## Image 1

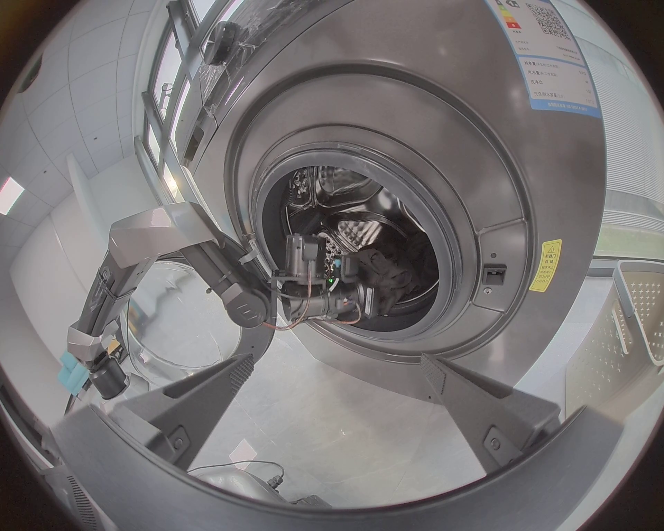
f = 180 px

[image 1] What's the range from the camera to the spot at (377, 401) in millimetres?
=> 450 millimeters.
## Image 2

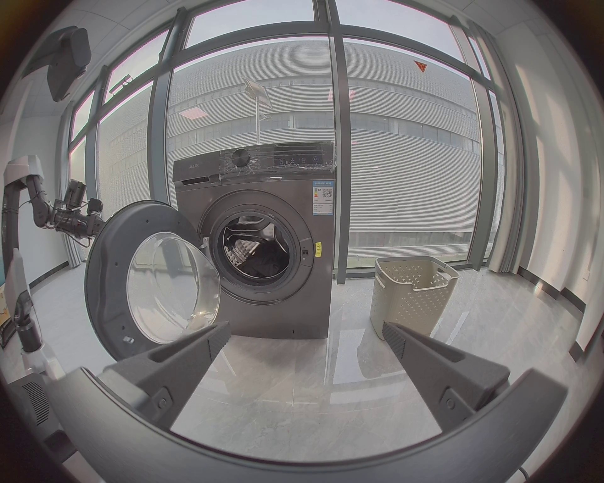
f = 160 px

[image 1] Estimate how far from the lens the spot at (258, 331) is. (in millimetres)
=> 391 millimeters.
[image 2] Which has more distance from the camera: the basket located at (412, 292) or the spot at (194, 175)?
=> The basket located at (412, 292).
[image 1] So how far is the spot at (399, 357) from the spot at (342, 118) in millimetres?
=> 374 millimeters.
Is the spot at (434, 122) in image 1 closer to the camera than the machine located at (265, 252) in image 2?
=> Yes.
